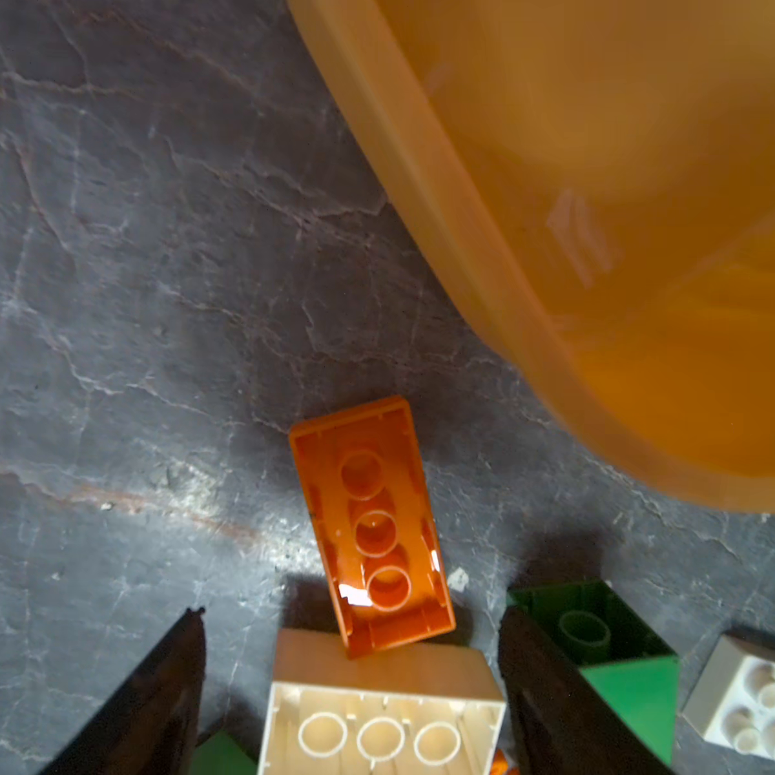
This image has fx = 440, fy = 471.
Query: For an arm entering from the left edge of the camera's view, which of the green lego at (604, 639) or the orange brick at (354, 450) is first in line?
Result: the orange brick
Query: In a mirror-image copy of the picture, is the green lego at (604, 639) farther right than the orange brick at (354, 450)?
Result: no
